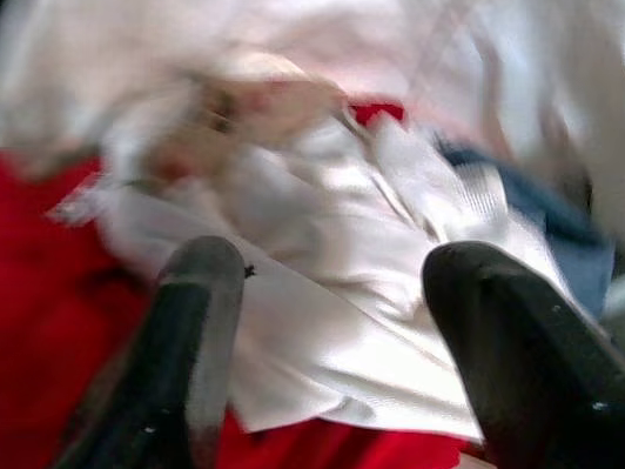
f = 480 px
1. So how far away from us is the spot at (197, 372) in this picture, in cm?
6.4
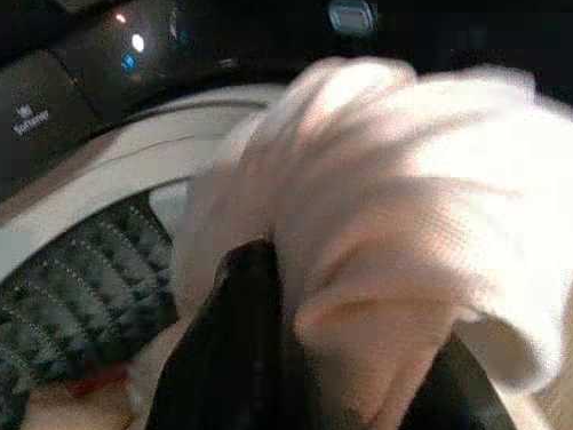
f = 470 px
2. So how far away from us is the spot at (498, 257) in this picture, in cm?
6.0
